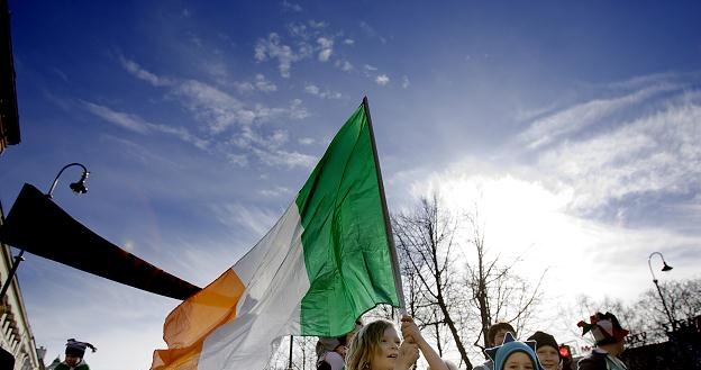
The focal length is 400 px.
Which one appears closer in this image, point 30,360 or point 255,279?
point 255,279

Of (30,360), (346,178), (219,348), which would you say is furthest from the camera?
(30,360)

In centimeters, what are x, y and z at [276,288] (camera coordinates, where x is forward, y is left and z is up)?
(430, 79, -111)

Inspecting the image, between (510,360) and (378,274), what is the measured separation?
144cm

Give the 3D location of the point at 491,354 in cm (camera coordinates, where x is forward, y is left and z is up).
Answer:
(372, -131, -157)

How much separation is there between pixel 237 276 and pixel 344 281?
4.05 feet

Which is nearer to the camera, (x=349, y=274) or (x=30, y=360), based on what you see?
(x=349, y=274)

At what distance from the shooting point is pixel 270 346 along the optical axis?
3877 millimetres

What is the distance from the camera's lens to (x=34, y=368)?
5803 centimetres

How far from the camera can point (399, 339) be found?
132 inches

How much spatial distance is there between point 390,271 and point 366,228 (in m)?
0.55

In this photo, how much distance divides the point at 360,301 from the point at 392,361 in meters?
1.01

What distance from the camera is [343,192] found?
4.68 m

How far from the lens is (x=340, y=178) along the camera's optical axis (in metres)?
4.73

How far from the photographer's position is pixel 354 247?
14.4 feet

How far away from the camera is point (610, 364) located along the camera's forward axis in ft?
15.3

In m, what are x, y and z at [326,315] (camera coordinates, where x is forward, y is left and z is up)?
(4.15, 0.25, -1.35)

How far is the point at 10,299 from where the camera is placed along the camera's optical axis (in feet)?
101

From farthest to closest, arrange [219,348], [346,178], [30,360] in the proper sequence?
[30,360], [346,178], [219,348]

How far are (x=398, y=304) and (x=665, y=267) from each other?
97.0 feet

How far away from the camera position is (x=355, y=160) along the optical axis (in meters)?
4.76

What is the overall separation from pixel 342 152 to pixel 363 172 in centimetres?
36
